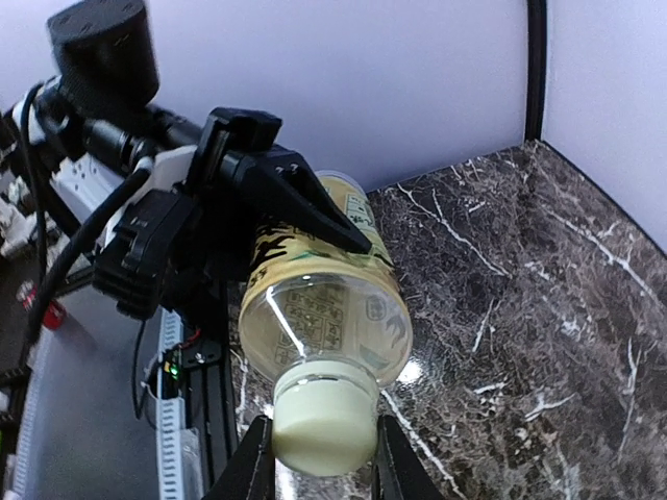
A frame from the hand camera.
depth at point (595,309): 39.0 cm
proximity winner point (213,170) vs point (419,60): point (213,170)
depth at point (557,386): 34.7 cm
